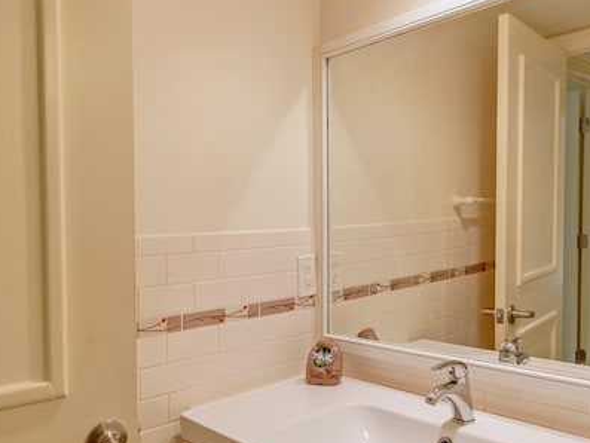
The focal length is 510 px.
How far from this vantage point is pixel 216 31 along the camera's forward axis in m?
1.39

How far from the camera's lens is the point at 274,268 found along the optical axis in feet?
5.08

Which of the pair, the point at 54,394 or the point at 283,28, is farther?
the point at 283,28

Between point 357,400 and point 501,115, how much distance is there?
864mm

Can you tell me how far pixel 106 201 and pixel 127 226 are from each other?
0.06 meters

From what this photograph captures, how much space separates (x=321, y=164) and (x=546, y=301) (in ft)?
2.43

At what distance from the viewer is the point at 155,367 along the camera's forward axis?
4.17 ft

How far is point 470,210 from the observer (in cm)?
150

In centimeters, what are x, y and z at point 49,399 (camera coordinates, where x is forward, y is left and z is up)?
(78, 39, -28)

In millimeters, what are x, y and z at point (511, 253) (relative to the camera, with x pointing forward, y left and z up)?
(1415, -573, -84)

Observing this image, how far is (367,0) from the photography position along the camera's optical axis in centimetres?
155

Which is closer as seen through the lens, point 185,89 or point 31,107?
point 31,107

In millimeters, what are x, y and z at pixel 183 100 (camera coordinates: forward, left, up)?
(1325, 299, 323)

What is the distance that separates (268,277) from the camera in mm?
1527

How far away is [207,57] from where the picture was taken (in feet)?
4.51

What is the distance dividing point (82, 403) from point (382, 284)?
1.07 metres

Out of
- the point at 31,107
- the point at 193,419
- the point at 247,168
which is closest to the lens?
the point at 31,107

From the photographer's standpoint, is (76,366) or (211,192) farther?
(211,192)

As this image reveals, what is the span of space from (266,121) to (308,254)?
17.6 inches

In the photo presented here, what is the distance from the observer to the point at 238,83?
1.45 metres

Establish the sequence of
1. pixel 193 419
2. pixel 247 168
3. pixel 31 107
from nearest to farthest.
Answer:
pixel 31 107 → pixel 193 419 → pixel 247 168

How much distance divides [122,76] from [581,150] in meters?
1.06

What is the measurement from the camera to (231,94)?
1.43m
